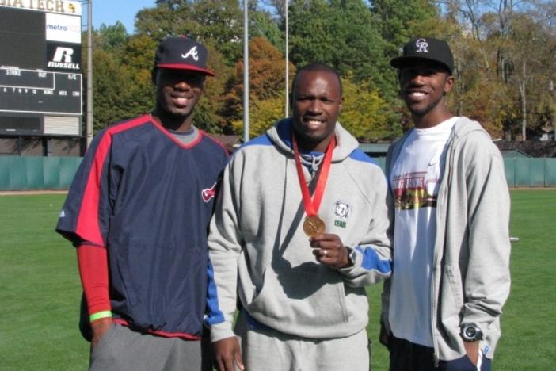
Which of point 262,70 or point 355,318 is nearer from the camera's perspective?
point 355,318

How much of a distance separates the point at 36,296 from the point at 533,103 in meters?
50.0

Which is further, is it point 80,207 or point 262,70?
point 262,70

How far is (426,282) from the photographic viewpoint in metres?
3.78

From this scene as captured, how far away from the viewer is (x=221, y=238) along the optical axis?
3.75 metres

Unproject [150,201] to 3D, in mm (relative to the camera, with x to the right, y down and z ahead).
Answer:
(-593, 75, 3689)

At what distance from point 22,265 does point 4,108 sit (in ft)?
72.1

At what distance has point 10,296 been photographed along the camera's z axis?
32.7 ft

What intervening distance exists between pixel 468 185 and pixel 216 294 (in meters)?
1.27

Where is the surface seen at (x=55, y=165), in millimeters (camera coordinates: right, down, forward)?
(-10482, -950, 37406)

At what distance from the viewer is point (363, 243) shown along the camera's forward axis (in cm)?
379

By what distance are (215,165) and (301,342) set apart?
3.12ft

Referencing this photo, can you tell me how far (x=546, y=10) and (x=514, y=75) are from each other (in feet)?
17.5

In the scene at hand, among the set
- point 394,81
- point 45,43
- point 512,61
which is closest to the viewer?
point 45,43

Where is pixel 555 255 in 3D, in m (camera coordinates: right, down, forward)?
(4.76, 1.20, 13.66)

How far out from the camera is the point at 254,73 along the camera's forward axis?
61.6m

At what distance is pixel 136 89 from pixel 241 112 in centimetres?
817

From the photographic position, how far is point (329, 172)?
146 inches

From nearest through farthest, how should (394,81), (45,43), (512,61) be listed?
(45,43) → (512,61) → (394,81)

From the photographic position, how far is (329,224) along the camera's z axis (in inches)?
145

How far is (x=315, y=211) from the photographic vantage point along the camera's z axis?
3.63 m

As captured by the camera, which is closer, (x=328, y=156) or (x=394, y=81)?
(x=328, y=156)

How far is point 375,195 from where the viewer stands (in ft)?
12.5
